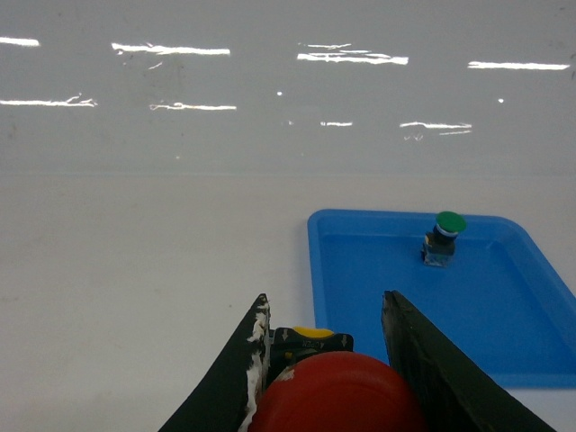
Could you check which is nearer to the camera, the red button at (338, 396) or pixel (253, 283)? The red button at (338, 396).
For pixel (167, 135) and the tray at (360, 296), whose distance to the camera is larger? Pixel (167, 135).
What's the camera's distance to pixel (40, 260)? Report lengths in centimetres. 48.1cm.
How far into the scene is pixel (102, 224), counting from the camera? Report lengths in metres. 0.541m.
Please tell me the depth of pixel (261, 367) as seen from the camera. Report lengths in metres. 0.076m.
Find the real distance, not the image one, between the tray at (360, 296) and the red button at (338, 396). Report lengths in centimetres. 40.2cm.
